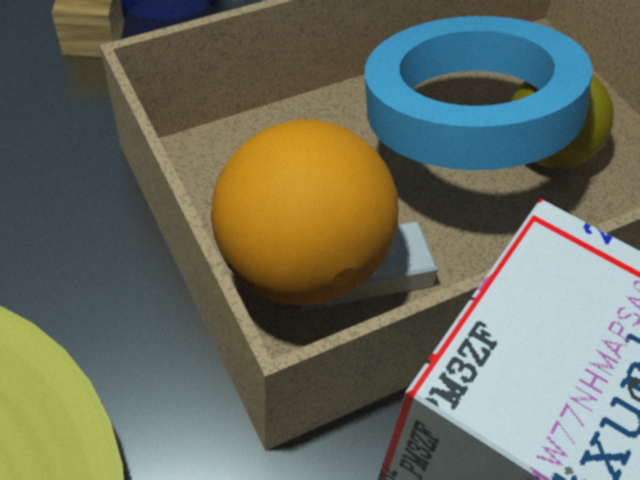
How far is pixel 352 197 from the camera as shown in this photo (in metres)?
0.331

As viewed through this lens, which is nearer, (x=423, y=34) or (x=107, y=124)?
(x=423, y=34)

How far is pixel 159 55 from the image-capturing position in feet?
1.385

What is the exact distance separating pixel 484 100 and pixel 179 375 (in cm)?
25.3

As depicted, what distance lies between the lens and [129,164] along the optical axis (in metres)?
0.460

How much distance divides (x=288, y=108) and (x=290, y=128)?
0.484ft

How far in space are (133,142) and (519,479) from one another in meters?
0.298

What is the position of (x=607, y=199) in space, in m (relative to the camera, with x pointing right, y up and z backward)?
(0.162, 0.023, -0.460)

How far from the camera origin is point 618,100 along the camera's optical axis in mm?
508

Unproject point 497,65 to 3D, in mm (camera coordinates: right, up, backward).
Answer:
(96, 95, -443)

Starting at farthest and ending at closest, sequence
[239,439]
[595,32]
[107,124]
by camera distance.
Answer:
[595,32], [107,124], [239,439]

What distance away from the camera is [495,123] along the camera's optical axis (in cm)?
36.5

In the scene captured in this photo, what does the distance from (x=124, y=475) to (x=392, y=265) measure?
0.159 meters

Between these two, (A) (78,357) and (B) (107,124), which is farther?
(B) (107,124)

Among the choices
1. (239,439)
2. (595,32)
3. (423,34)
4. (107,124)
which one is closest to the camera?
(239,439)

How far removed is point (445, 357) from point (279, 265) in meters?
0.164

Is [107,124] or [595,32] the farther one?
[595,32]

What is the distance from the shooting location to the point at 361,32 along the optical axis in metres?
0.479

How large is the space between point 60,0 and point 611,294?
0.404 meters

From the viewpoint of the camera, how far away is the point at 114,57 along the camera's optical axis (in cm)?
40.2

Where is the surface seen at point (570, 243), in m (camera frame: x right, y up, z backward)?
(0.061, -0.001, -0.197)

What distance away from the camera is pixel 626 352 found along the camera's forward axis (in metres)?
0.180

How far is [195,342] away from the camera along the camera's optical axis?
15.63 inches
